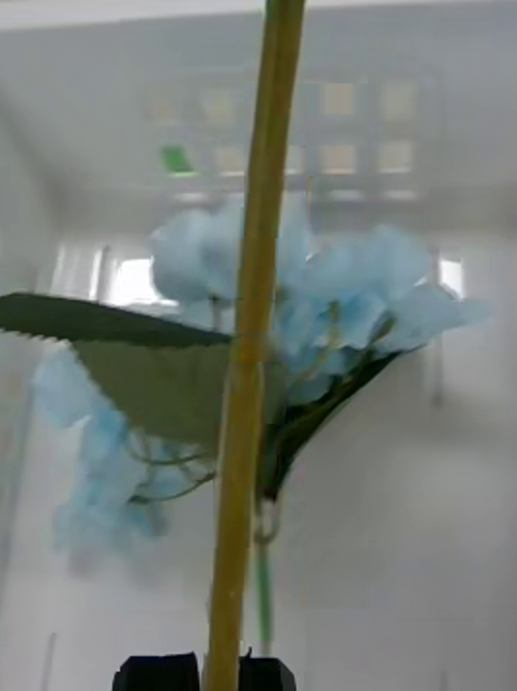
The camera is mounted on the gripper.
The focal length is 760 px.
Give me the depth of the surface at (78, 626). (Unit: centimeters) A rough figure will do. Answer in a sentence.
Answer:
The range from the camera to the surface at (78, 626) is 32 centimeters.
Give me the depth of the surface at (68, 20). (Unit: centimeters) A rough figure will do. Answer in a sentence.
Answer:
The range from the camera to the surface at (68, 20) is 28 centimeters.
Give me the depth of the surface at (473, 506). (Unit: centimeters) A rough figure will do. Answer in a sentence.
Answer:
The range from the camera to the surface at (473, 506) is 32 centimeters.
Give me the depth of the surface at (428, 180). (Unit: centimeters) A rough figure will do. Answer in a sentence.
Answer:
The range from the camera to the surface at (428, 180) is 35 centimeters.
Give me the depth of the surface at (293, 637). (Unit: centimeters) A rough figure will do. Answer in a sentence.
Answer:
The range from the camera to the surface at (293, 637) is 31 centimeters.
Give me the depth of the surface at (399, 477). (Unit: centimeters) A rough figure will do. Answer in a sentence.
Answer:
The range from the camera to the surface at (399, 477) is 33 centimeters.
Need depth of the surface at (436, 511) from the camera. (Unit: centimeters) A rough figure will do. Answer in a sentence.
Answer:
The surface at (436, 511) lies at roughly 32 centimeters from the camera.
